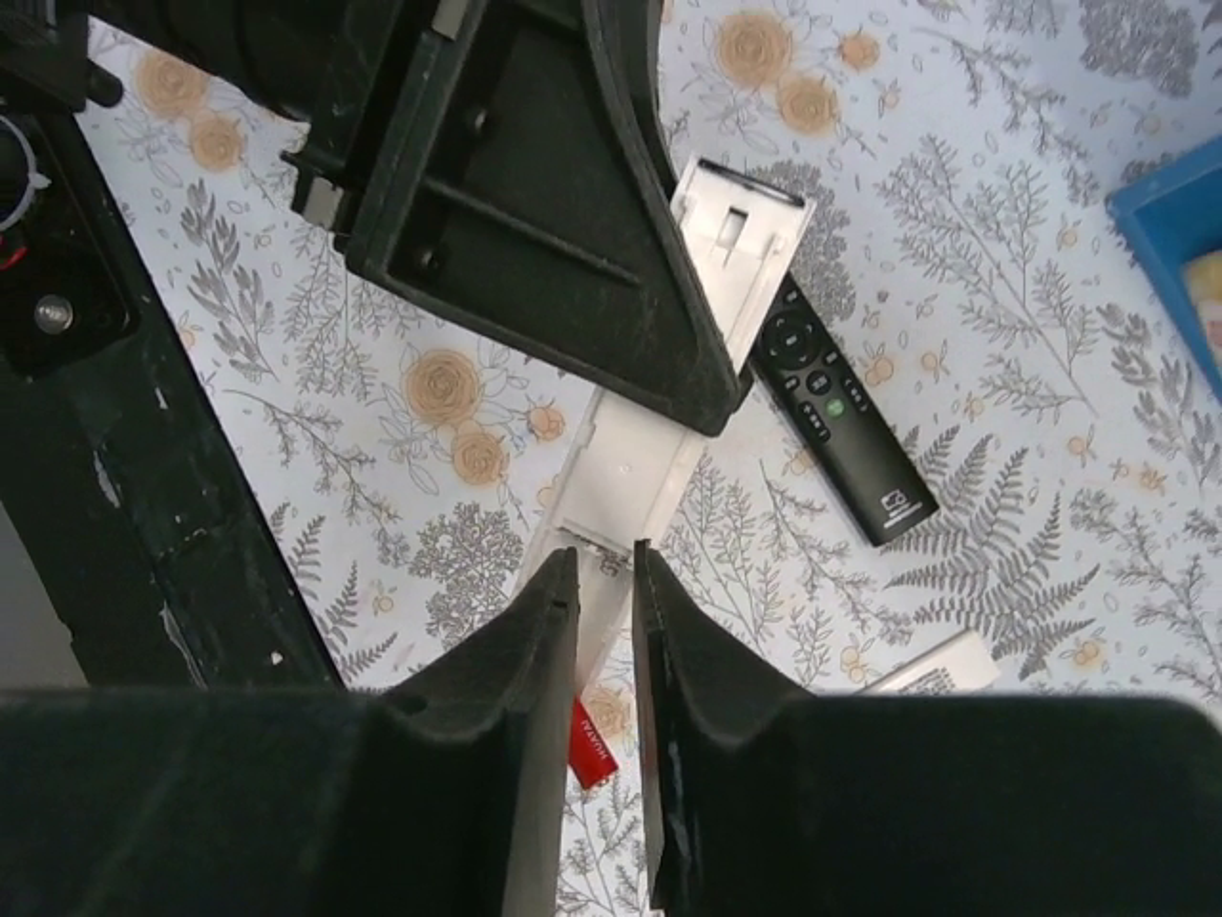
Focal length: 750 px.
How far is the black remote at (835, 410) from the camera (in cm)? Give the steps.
Actual size ≈ 3.8 cm
Opposite edges: (801, 433), (865, 391)
Size in pixels = √((865 - 801)² + (433 - 391)²) = 77 px
Depth = focal length · actual size / size in pixels = 750 · 3.8 / 77 = 37.0 cm
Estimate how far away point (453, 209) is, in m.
0.160
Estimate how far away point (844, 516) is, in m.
0.387
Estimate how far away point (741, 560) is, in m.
0.388
